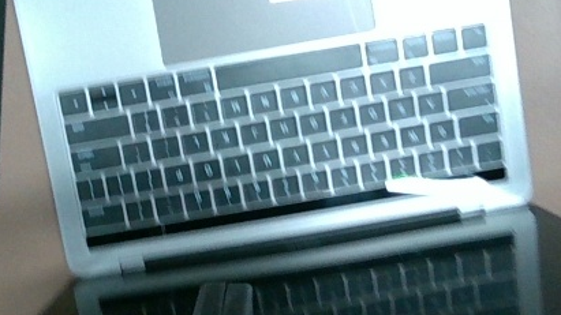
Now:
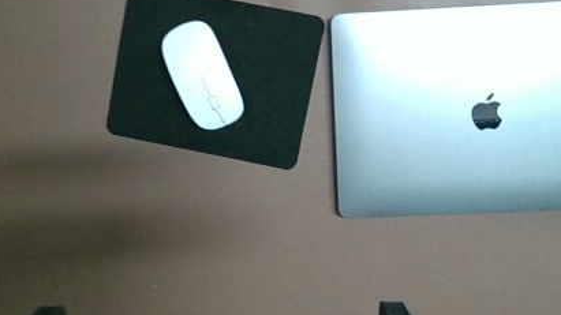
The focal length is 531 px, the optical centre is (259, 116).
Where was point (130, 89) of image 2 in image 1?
out of view
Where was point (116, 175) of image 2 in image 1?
out of view
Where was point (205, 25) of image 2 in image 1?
out of view
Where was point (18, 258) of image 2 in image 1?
out of view
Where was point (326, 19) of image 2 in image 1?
out of view
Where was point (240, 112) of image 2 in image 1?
out of view
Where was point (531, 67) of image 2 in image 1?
out of view
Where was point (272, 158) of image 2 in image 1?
out of view
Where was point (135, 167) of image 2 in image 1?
out of view
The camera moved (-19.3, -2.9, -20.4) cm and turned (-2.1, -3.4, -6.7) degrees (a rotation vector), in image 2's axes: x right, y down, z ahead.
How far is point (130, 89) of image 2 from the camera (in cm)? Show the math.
Same point in image 1: out of view, so can't triangulate
Estimated depth ~ 55.7 cm
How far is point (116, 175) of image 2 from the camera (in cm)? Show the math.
Same point in image 1: out of view, so can't triangulate
Estimated depth ~ 56.9 cm
